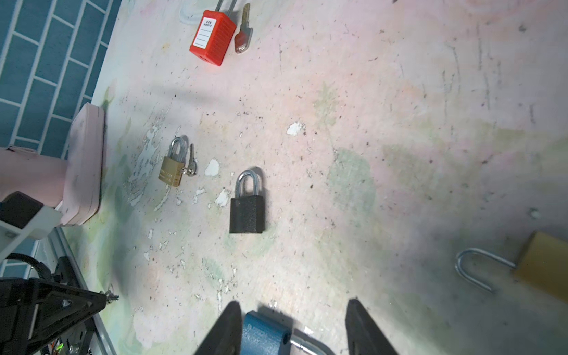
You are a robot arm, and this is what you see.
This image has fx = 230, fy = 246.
1. Tell me which of point <338, 169> and point <62, 27> sits nearer to the lens.
point <338, 169>
2. Would you say point <111, 133> or point <434, 323> is farther from the camera?
point <111, 133>
3. closest to cam between point <495, 84> and the blue padlock at <263, 345>?
point <495, 84>
4. dist point <390, 108> to the blue padlock at <263, 345>?
17 cm
5. Work out how far point <111, 133> is from point <62, 27>.
30 cm
6. Compute the depth of point <378, 85> in camera coordinates.
15 cm
7. depth of point <390, 108>
15 cm
8. distance point <338, 169> and point <378, 85>
6 cm
